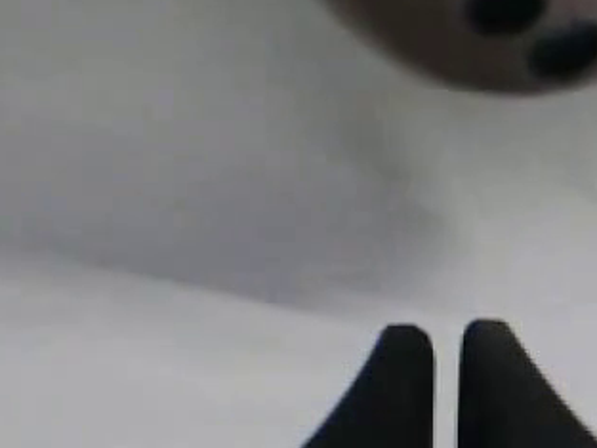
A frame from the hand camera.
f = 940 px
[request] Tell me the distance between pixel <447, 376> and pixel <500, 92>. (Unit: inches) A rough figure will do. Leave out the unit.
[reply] 4
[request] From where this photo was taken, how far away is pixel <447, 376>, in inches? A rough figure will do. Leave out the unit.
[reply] 6
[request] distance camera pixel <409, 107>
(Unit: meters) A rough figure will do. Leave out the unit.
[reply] 0.11
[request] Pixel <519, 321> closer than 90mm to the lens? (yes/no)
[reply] No
